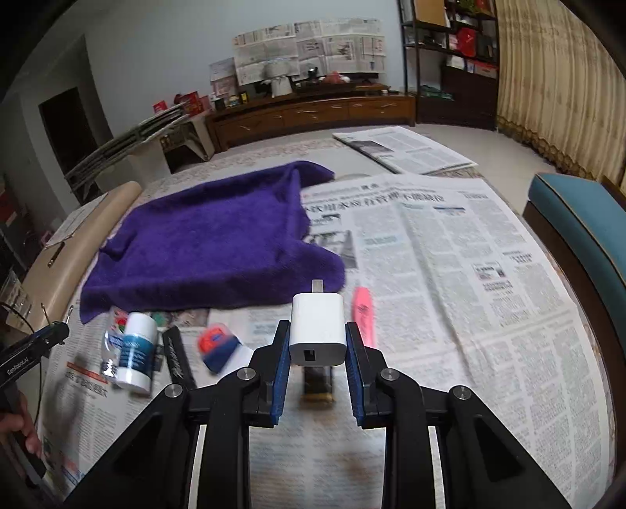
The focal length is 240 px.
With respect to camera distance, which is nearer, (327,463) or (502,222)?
(327,463)

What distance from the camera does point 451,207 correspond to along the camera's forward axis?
28.1 centimetres

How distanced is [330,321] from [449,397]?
6.1cm

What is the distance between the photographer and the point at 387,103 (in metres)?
1.646

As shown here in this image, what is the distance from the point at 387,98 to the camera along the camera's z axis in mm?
1610

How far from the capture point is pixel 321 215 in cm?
30.0

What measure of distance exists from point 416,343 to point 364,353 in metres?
0.108

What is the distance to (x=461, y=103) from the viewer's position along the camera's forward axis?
63.64 inches

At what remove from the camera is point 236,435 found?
0.154ft

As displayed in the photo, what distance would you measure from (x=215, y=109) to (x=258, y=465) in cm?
234.4

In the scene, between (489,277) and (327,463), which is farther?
(489,277)

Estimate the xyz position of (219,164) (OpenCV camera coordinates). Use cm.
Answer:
(-23.4, -24.7, 50.6)

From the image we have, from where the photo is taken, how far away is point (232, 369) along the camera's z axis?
15.3 cm

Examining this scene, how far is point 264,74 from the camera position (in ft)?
4.951

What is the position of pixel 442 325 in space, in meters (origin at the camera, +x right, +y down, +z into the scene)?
(0.104, 0.048, 0.179)

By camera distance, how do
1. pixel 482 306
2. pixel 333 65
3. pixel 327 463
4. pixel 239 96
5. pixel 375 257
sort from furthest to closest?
pixel 239 96, pixel 333 65, pixel 375 257, pixel 482 306, pixel 327 463

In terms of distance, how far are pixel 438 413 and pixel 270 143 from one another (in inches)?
81.71

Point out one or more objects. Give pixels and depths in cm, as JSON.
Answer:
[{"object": "white USB charger", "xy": [318, 327], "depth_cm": 10.4}, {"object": "towel", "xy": [219, 243], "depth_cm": 28.3}, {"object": "highlighter", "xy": [363, 313], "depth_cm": 18.7}, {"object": "black pen", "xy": [178, 361], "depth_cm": 17.4}, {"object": "bottle", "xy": [135, 352], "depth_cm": 16.2}]
